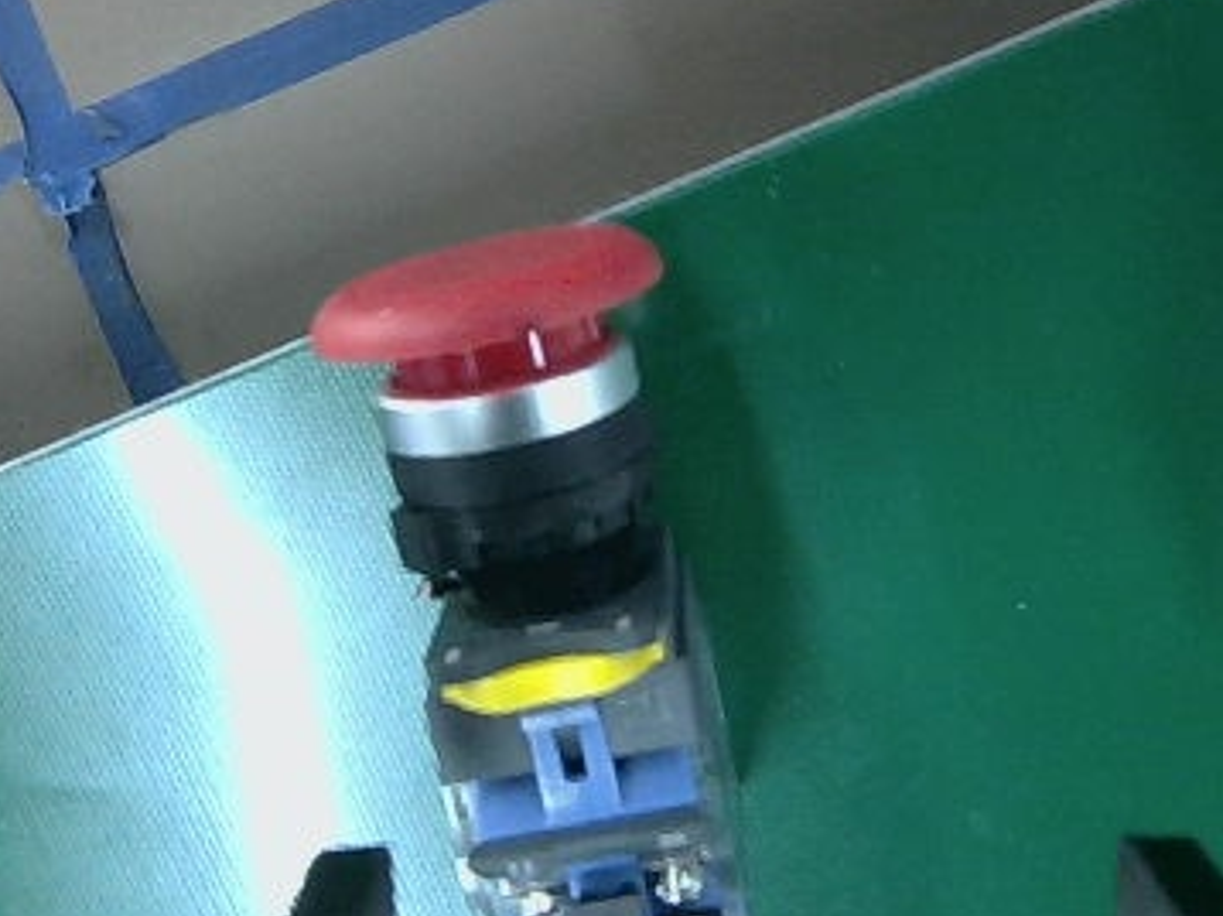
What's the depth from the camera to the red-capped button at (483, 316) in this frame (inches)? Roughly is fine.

7

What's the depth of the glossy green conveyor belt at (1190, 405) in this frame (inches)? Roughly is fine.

8

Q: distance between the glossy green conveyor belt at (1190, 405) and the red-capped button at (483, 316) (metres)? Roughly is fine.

0.09

